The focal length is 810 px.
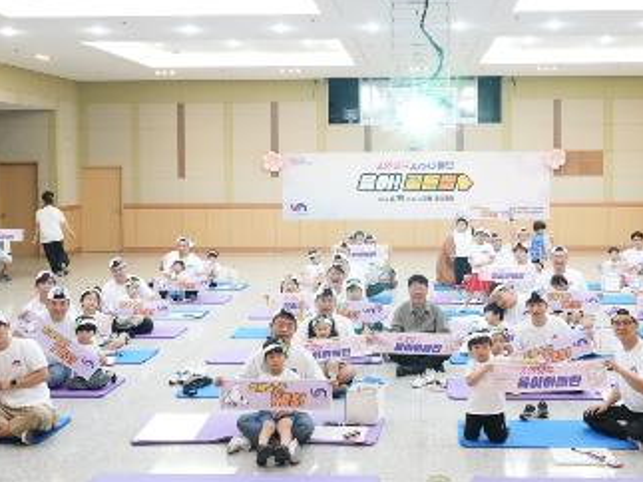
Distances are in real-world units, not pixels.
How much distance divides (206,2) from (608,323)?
24.4 ft

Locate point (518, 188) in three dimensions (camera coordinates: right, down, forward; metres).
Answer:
(4.17, -1.11, 16.73)

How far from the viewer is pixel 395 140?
65.3 feet

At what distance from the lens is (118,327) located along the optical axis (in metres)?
10.8

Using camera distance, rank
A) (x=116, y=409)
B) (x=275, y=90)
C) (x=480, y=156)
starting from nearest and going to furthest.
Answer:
1. (x=116, y=409)
2. (x=480, y=156)
3. (x=275, y=90)

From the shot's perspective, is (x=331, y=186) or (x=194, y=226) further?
(x=194, y=226)

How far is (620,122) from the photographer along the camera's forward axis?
62.7 ft

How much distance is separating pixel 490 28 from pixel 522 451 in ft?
26.1

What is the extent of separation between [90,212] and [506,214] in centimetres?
1057

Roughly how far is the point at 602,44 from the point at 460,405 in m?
11.3

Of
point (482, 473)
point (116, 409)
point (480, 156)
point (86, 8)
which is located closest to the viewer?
point (482, 473)

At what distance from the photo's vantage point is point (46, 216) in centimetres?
1624

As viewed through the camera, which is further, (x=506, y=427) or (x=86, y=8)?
(x=86, y=8)

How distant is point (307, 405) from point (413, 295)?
2708 mm

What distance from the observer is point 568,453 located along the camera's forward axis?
613 centimetres

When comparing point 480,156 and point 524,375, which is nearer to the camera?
point 524,375

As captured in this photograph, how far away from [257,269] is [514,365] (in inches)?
444

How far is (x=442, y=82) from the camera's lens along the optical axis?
16169 mm

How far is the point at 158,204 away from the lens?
2072cm

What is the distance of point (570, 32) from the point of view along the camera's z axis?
12.9 m

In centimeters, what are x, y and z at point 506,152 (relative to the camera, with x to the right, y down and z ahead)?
(412, -197, 1760)

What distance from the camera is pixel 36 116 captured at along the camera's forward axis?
19503 millimetres

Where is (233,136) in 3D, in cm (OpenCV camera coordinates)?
(-217, -262, 2029)
